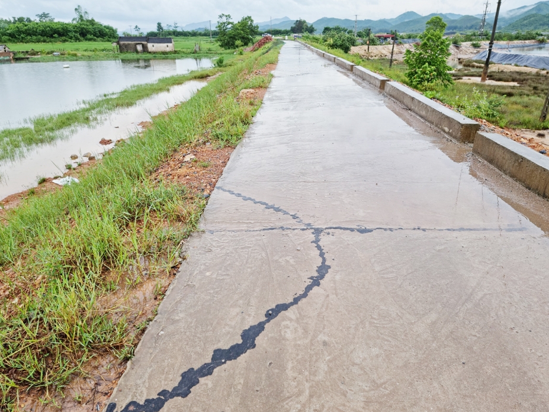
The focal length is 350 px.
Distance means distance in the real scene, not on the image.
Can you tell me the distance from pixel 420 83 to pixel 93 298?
1123cm

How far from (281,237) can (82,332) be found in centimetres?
161

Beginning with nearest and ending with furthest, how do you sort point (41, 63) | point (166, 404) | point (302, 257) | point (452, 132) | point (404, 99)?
point (166, 404) → point (302, 257) → point (452, 132) → point (404, 99) → point (41, 63)

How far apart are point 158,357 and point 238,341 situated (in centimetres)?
45

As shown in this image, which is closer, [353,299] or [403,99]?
[353,299]

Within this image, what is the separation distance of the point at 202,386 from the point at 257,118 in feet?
19.5

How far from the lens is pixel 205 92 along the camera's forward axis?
13.3m

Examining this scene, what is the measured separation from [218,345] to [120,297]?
2.85 feet

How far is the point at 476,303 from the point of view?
2254 mm

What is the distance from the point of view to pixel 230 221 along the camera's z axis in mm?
3251

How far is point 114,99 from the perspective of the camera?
18.2 meters

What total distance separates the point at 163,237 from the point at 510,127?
7.71 m

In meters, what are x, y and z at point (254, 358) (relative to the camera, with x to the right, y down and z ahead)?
(-0.11, 0.83, 1.88)

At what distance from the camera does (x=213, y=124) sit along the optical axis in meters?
6.71

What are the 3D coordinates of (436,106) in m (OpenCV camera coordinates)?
(2.94, -1.80, 6.41)

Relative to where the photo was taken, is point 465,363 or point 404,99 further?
point 404,99

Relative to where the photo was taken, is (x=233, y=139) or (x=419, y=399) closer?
(x=419, y=399)

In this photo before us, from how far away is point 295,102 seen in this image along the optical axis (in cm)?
840

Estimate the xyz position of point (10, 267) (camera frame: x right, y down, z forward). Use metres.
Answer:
(-2.46, 0.58, 3.19)

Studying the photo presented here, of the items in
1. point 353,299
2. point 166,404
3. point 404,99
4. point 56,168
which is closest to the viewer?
point 166,404

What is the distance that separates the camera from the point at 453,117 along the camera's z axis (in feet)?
18.3

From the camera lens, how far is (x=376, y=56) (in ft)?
177

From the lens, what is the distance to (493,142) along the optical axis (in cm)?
448
